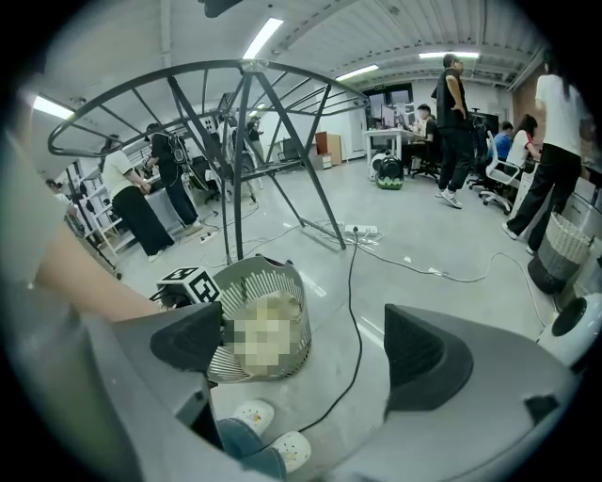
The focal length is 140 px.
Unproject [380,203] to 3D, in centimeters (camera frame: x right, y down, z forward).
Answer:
(82.2, -34.8, 133.5)

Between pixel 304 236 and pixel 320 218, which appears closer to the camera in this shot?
pixel 304 236

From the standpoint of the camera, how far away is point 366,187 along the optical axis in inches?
72.29

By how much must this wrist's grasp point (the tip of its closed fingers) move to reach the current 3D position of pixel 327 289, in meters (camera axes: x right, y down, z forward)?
(0.136, 0.192, 0.539)

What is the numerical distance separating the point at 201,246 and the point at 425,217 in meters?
2.13

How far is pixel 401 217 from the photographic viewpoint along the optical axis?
3.443 feet

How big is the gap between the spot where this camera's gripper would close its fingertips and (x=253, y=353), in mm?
334

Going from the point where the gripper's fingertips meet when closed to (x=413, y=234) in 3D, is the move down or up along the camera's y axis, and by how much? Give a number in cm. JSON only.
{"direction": "up", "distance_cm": 7.2}

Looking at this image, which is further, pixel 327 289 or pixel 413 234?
pixel 413 234

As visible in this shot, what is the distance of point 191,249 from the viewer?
50.44 inches

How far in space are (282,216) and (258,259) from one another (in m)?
1.06

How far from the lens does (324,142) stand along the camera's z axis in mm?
3598

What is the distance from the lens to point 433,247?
2.324 ft

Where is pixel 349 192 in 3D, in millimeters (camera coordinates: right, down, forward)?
(638, -590, 1760)

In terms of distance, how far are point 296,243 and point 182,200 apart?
1.69 meters

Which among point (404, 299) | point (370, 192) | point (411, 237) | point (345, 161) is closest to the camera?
point (404, 299)

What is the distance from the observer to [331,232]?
0.87 metres

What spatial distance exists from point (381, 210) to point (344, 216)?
0.37 meters

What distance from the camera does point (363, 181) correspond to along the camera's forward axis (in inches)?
84.54

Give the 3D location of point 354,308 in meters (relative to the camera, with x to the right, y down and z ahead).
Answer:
(0.223, 0.294, 0.537)

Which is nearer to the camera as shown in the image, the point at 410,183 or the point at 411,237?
the point at 411,237

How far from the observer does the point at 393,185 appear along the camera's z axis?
1561 millimetres

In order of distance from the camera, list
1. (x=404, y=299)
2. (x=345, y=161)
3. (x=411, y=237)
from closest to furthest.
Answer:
(x=404, y=299) → (x=411, y=237) → (x=345, y=161)

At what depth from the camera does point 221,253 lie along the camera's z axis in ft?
3.65

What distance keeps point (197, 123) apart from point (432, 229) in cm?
141.5

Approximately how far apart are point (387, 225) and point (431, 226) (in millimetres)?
369

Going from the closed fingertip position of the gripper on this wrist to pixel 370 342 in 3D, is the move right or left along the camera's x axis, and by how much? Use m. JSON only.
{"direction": "right", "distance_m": 0.255}
